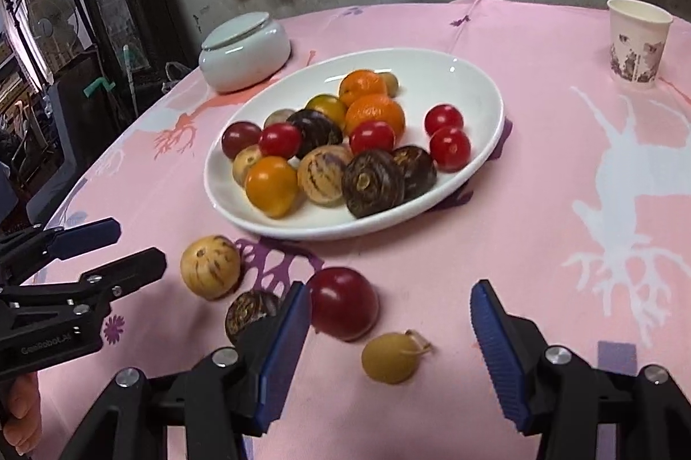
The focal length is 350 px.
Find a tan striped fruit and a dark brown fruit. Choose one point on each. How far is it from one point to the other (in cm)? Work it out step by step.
Tan striped fruit: at (322, 168), depth ≈ 22.4 cm
Dark brown fruit: at (373, 178), depth ≈ 20.6 cm
Gap across the image ≈ 3.5 cm
Depth gap = 22.4 - 20.6 = 1.8 cm
Total distance = sqrt(gap across the image^2 + depth gap^2) = sqrt(3.5^2 + 1.8^2) = 3.9 cm
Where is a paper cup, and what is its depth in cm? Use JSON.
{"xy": [639, 26], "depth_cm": 23.6}
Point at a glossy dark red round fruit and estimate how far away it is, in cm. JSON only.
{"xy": [344, 299], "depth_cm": 16.8}
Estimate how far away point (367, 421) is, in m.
0.151
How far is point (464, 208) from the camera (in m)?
0.233
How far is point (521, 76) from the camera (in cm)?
32.8
